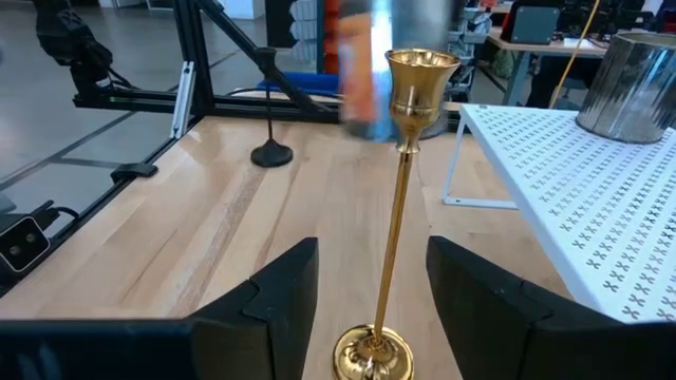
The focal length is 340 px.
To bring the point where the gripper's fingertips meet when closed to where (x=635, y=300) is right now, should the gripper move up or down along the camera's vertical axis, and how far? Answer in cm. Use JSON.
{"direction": "down", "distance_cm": 3.6}

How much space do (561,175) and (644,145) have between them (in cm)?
13.2

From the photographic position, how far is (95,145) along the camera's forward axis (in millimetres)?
2324

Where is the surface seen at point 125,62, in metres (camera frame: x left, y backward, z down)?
(2.285, -3.595, -1.375)

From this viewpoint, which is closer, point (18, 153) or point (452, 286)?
point (452, 286)

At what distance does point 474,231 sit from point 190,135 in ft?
1.67

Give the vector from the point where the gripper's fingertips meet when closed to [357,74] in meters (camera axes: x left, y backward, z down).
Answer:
(0.000, -0.101, -0.091)

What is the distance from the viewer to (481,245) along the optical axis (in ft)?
1.32

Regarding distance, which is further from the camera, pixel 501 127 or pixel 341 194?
pixel 341 194

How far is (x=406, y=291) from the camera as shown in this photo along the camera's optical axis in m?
0.34

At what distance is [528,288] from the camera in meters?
0.07

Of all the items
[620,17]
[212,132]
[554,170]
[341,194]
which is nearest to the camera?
[554,170]

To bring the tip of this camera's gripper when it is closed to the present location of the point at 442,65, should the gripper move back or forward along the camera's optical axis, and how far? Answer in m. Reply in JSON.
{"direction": "forward", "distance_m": 0.029}

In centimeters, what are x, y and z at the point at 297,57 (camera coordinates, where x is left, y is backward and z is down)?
(34.1, -272.3, -107.6)

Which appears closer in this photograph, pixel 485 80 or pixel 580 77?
pixel 580 77

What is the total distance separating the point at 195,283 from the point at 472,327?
32.2 centimetres

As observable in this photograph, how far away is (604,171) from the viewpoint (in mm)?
281

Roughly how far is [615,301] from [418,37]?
176 millimetres

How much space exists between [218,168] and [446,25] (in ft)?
1.35

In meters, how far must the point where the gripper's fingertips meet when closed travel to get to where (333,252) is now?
0.28

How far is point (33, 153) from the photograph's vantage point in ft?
7.22

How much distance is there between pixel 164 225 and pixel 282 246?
5.95 inches

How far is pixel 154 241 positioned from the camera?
1.276 feet

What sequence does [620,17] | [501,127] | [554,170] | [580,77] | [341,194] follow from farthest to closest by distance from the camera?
[580,77] > [620,17] > [341,194] > [501,127] > [554,170]

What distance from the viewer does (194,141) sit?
0.60 metres

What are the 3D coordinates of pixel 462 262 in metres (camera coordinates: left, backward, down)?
(-0.030, -0.084, 0.017)

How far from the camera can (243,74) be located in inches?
136.47
